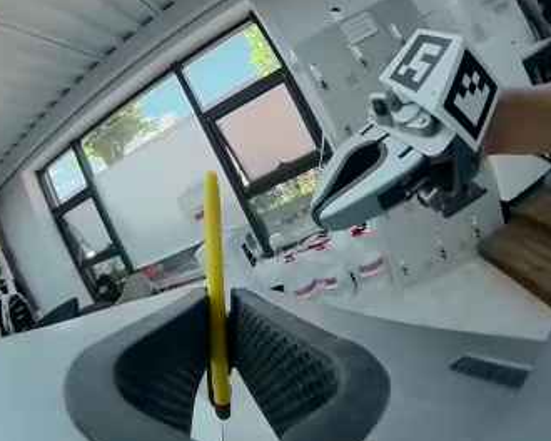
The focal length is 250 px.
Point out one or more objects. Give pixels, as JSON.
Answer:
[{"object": "thin yellow stick", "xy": [214, 276]}]

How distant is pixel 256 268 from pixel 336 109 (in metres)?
1.745

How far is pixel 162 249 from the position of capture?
2991mm

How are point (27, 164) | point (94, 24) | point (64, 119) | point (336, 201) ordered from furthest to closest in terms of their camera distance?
point (27, 164) > point (64, 119) > point (94, 24) > point (336, 201)

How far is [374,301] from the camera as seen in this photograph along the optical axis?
2.093m

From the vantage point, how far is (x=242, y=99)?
241.7 cm

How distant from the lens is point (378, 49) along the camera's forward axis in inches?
58.83

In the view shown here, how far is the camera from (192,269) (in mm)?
3081

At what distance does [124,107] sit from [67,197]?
1.720 meters

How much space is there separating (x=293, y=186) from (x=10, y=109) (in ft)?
10.665

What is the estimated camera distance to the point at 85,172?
2718 millimetres

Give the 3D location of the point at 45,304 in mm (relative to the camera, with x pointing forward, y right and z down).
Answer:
(3133, -3647, 1617)

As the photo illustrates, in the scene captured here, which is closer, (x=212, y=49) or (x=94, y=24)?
(x=94, y=24)

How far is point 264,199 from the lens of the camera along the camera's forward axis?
2700 mm

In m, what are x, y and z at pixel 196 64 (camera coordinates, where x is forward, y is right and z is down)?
(2.330, -0.829, -1.714)

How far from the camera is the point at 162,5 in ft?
5.498

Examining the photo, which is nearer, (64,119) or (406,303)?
(406,303)

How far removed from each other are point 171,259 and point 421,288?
2682mm
